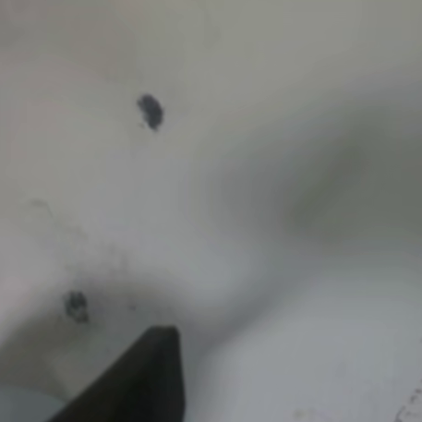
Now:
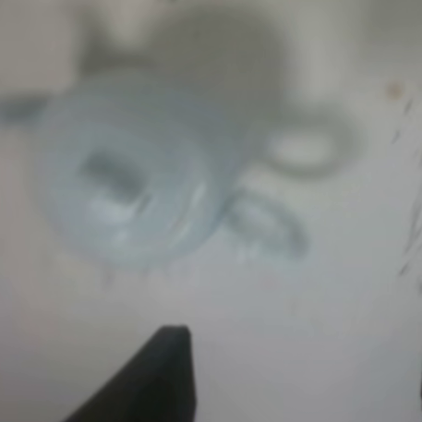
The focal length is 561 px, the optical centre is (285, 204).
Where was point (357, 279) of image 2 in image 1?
out of view
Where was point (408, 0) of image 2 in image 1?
[352, 393]
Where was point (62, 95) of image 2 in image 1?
out of view
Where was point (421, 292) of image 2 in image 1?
out of view
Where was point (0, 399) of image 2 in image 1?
out of view
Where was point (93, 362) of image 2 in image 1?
out of view
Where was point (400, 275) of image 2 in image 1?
out of view
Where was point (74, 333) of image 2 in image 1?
out of view
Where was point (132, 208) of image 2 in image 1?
out of view
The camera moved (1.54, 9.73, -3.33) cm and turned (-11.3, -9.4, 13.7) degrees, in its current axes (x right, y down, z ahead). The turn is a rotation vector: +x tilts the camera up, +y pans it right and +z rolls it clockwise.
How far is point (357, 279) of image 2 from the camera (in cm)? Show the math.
In image 1: out of view, so can't triangulate
Estimated depth ≈ 26.1 cm
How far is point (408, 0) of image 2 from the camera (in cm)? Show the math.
In image 1: (352, 393)
Lens distortion: small
With the camera's turn undone = (352, 393) rotated by (11.3, 9.4, -13.7) degrees = (473, 250)
Parallax in y = 250 - 0 = 250 px
Pixels from centre = 250 - 204 = 46 px
Depth = (focal length * move down - pixels from centre * move ahead) / parallax = (561 * 9.73 - 46 * (-3.33)) / 250 = (5458.53 - (-153.18)) / 250 = 5611.71 / 250 = 22.4 cm
